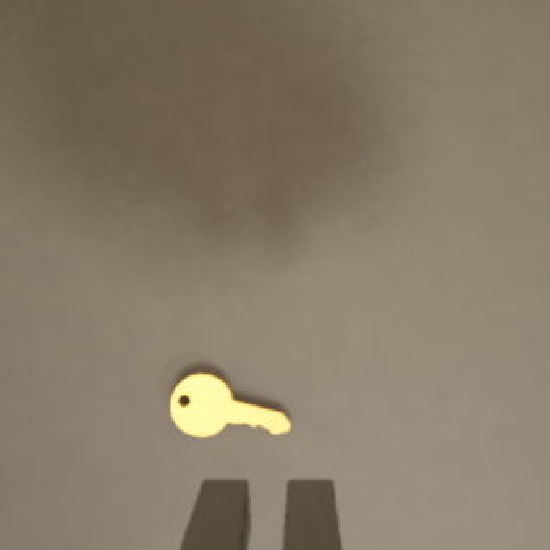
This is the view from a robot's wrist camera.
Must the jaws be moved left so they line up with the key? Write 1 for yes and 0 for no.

1

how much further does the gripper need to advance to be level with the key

0.064 meters.

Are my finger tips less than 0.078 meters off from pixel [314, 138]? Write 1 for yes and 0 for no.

0

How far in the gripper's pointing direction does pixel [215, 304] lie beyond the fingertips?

0.082 meters.

